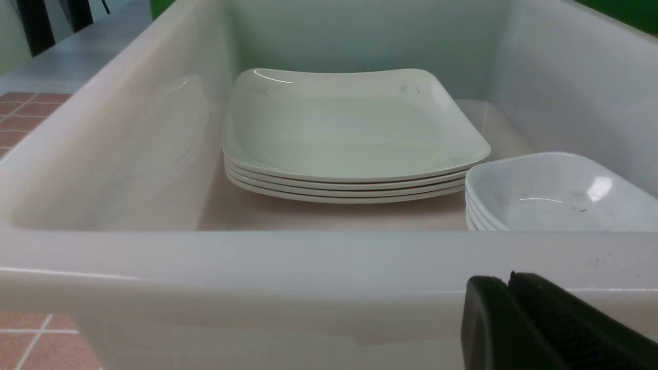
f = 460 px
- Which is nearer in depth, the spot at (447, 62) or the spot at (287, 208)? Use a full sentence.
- Of the spot at (287, 208) and the spot at (447, 62), the one nearer the lens is the spot at (287, 208).
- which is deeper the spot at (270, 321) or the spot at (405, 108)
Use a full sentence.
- Of the spot at (270, 321) and the spot at (405, 108), the camera is farther from the spot at (405, 108).
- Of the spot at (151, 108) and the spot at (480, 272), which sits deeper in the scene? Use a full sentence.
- Of the spot at (151, 108) and the spot at (480, 272), the more distant from the viewpoint is the spot at (151, 108).
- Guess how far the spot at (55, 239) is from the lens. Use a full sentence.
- The estimated depth of the spot at (55, 239) from the camera is 15.5 cm.
